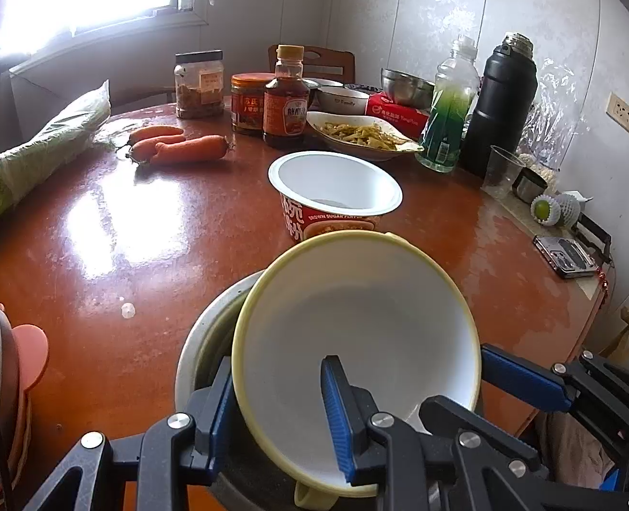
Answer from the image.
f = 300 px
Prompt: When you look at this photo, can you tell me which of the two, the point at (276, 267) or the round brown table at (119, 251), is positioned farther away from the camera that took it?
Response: The round brown table at (119, 251).

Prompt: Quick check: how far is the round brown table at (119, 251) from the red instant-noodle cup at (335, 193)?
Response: 0.208 meters.

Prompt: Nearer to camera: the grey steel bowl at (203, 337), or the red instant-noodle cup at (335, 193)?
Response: The grey steel bowl.

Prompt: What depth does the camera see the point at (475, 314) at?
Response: 0.220 meters.

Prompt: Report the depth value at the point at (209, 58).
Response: 0.438 meters.

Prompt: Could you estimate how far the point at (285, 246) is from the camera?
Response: 0.244 meters.

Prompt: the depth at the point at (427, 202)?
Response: 0.347 meters.

